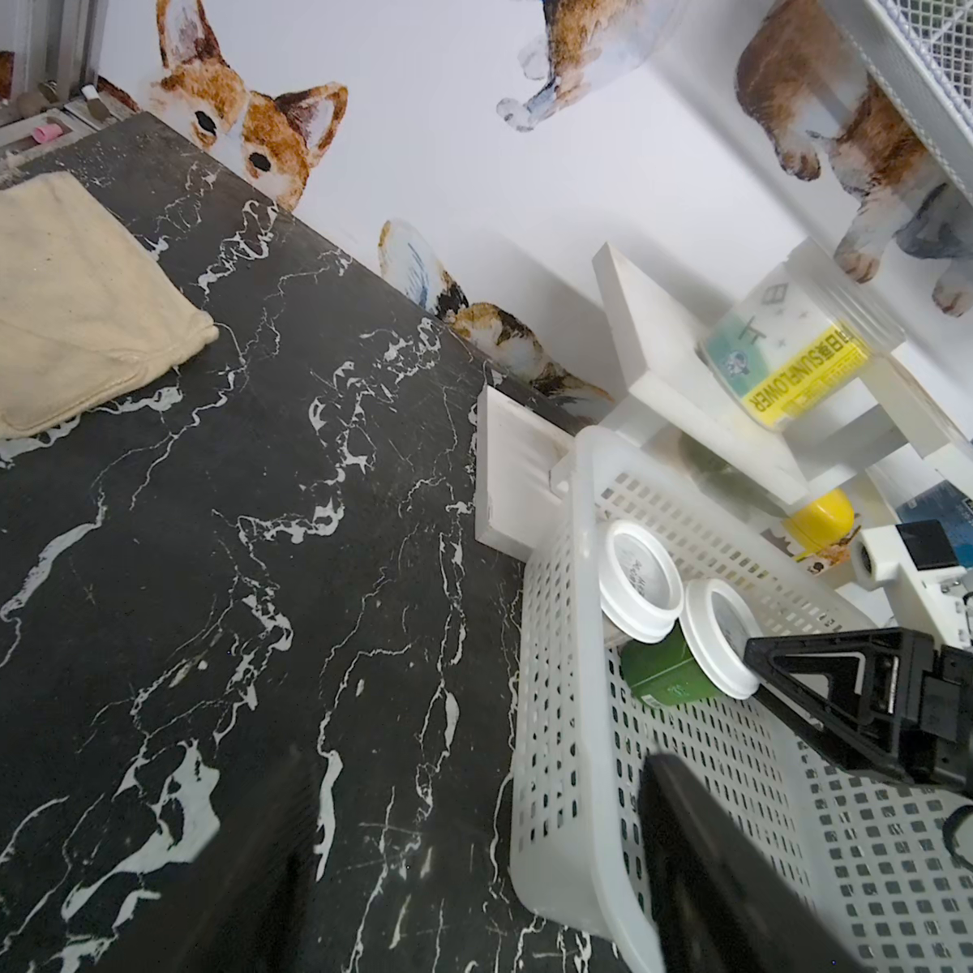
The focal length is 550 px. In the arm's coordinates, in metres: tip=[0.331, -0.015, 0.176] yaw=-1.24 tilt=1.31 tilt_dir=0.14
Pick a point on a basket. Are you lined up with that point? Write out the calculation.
Basket: at (843, 833)
Going straight down, the gripper lands at: (209, 919)
Offset right in the picture ≈ 0.421 m
Offset up in the picture ≈ 0.074 m
Picture right, in the arm's axes = (cos(yaw), sin(yaw)) = (cos(-1.24), sin(-1.24)) = (0.325, -0.946)
Picture up, in the arm's axes = (-sin(yaw), cos(yaw)) = (0.946, 0.325)
Move = offset right × picture right + offset up × picture up = 0.421 × (0.325, -0.946) + 0.074 × (0.946, 0.325) = (0.207, -0.374) m
Goal = tip + move = (0.331, -0.015) + (0.207, -0.374) = (0.538, -0.389) m
Length of the move = √(0.207² + (-0.374)²) = 0.427 m
Lined up (within 0.02 m)? 0.427 ≥ 0.02, so no
